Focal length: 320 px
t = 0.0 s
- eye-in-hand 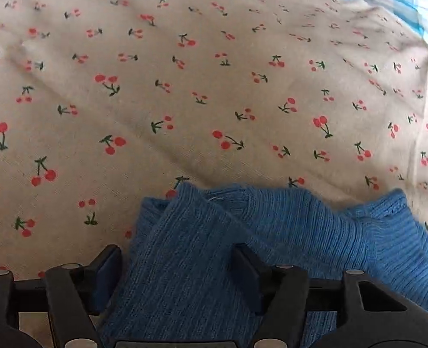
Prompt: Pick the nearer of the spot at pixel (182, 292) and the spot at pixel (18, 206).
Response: spot at pixel (182, 292)

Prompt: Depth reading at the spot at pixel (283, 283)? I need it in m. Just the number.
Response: 0.084

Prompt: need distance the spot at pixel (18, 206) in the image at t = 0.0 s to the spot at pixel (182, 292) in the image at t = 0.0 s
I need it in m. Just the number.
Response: 0.094

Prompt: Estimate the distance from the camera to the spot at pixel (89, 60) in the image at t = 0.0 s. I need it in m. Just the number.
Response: 0.189

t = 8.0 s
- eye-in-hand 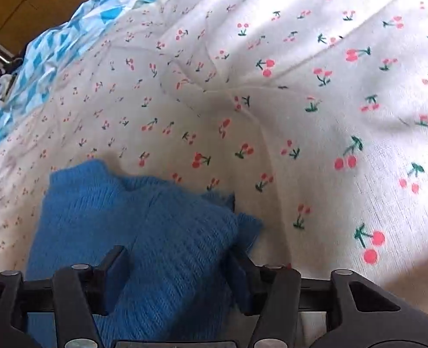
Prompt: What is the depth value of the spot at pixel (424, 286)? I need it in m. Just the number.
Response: 0.107

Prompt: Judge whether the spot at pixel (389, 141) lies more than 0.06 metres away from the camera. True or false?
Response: true

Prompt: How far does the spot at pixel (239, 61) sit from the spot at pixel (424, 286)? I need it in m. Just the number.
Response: 0.204

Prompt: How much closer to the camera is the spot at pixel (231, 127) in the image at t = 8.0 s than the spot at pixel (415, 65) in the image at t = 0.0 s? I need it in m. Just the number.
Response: 0.064

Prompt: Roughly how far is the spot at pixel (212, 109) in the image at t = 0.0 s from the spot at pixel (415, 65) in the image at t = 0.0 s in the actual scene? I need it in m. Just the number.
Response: 0.239

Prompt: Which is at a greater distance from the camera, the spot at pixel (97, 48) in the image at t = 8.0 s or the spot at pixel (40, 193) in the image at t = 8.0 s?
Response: spot at pixel (97, 48) in the image at t = 8.0 s

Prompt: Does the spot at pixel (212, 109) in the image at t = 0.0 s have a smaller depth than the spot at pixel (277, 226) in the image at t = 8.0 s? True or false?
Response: false

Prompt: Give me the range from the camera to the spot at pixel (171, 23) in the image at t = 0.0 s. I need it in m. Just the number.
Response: 0.236

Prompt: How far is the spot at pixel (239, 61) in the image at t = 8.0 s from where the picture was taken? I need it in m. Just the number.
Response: 0.246

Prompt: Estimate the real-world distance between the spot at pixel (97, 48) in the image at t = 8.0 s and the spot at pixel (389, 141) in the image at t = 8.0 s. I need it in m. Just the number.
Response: 0.492

